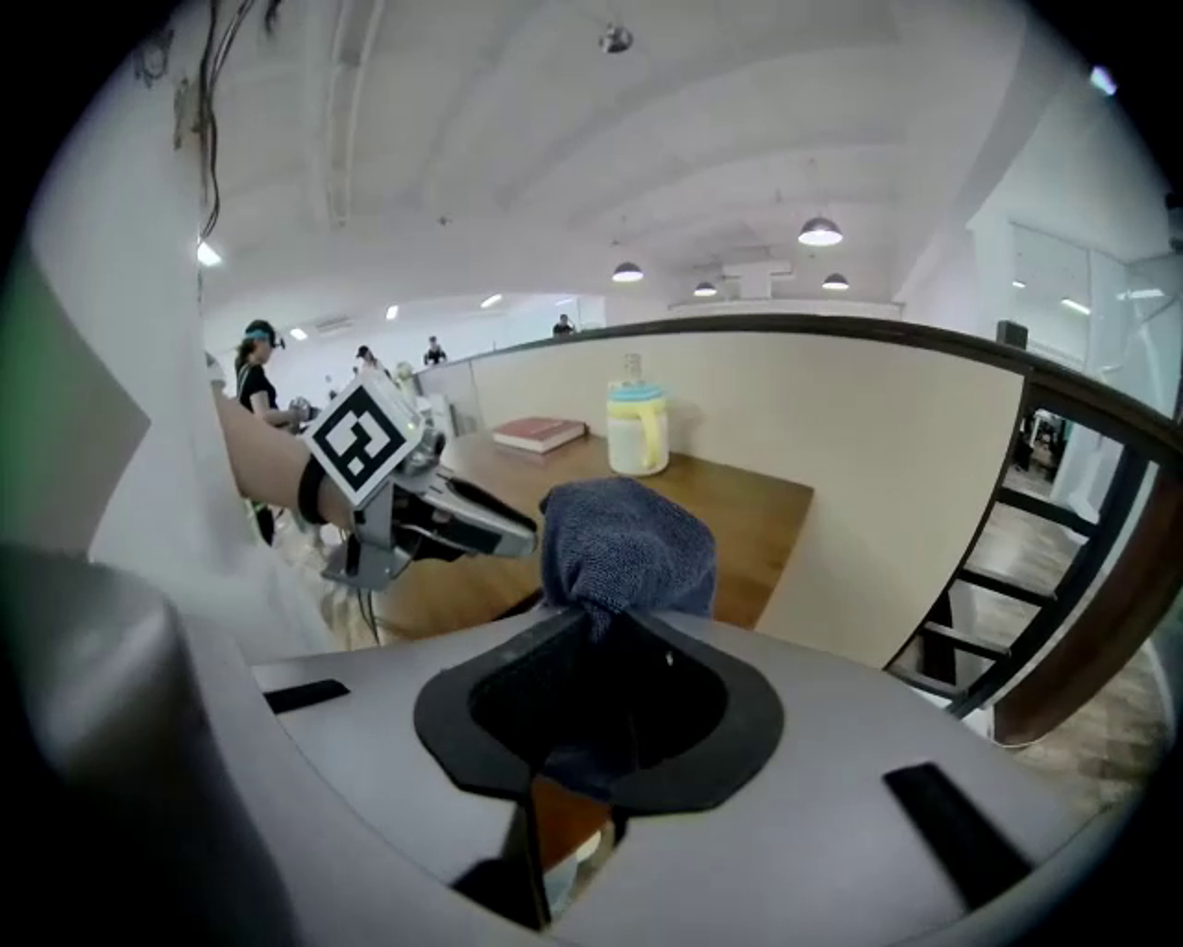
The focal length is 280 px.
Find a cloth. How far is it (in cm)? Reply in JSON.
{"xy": [621, 548], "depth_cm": 10.5}
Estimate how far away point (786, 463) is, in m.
0.441
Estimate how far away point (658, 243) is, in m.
4.141
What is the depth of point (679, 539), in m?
0.115
